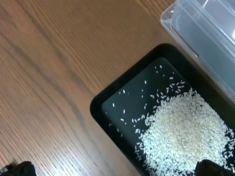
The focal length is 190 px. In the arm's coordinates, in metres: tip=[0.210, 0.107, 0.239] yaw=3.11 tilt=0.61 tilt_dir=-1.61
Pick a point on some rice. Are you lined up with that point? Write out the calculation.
Rice: at (182, 135)
Spot straight below the gripper: (113, 143)
Gap right in the image ≈ 0.125 m
Gap up in the image ≈ 0.015 m
Image right, in the arm's axes = (cos(yaw), sin(yaw)) = (cos(3.11), sin(3.11)) = (-1.000, 0.032)
Image up, in the arm's axes = (-sin(yaw), cos(yaw)) = (-0.032, -1.000)
Move = gap right · image right + gap up · image up = 0.125 · (-1.000, 0.032) + 0.015 · (-0.032, -1.000) = (-0.125, -0.011) m
Goal = tip + move = (0.210, 0.107) + (-0.125, -0.011) = (0.085, 0.096) m
Distance to move = √((-0.125)² + (-0.011)²) = 0.125 m
Lined up (within 0.02 m)? 0.125 ≥ 0.02, so no
